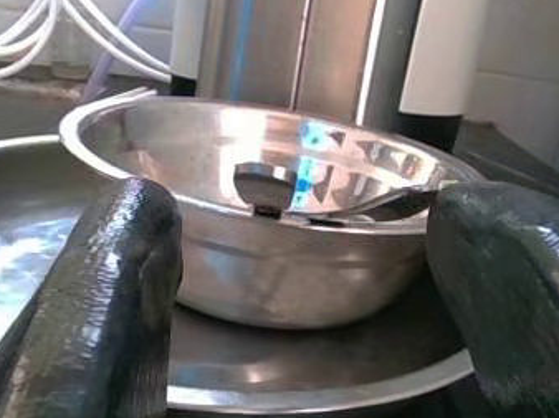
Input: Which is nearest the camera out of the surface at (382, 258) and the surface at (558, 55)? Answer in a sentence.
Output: When the surface at (382, 258) and the surface at (558, 55) are compared by distance to the camera, the closer is the surface at (382, 258).
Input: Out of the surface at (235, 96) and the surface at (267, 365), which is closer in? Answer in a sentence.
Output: In the depth comparison of the surface at (235, 96) and the surface at (267, 365), the closer one is the surface at (267, 365).
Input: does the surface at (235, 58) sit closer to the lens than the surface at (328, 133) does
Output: No
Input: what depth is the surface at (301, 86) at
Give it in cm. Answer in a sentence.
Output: The surface at (301, 86) has a depth from the camera of 31.7 centimeters.
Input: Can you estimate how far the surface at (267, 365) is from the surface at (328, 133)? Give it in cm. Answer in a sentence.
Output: Between the surface at (328, 133) and the surface at (267, 365), the distance is 10.8 centimeters.
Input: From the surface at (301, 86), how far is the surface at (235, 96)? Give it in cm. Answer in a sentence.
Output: From the surface at (301, 86) to the surface at (235, 96) it is 3.3 centimeters.
